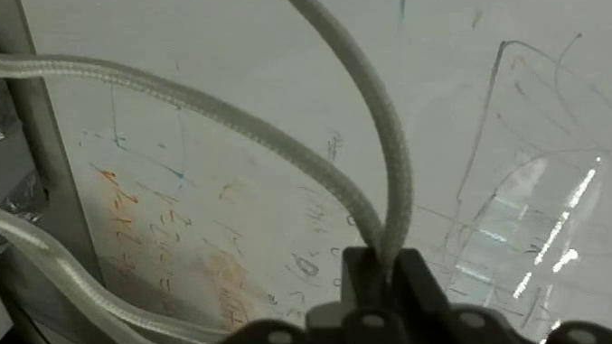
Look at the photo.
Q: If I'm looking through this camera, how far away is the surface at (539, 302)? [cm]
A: I'd say 56.3 centimetres.
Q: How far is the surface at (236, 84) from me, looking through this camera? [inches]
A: About 22.6 inches from the camera.
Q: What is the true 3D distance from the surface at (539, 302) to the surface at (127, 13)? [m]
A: It comes to 0.430 metres.
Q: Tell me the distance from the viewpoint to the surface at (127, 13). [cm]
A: About 57.7 centimetres.
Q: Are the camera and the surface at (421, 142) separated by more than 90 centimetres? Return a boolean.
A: False
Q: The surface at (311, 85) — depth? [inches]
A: Roughly 20.9 inches from the viewpoint.
